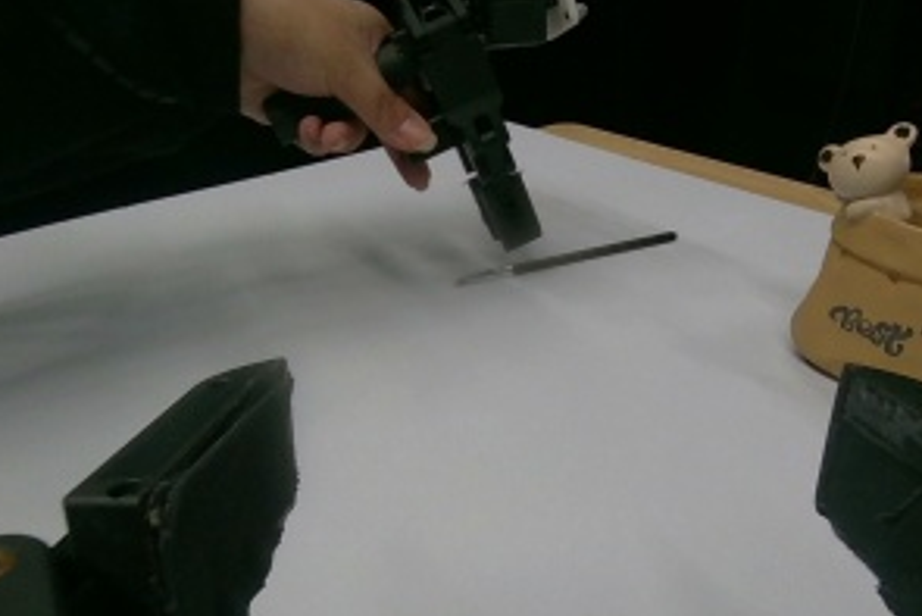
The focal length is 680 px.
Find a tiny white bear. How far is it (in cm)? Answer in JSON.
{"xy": [864, 164], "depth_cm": 25.4}
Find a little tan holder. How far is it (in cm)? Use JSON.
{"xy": [917, 304], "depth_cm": 25.6}
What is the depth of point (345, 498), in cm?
26.0
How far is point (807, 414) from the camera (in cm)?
28.3
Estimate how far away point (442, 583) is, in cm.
22.4
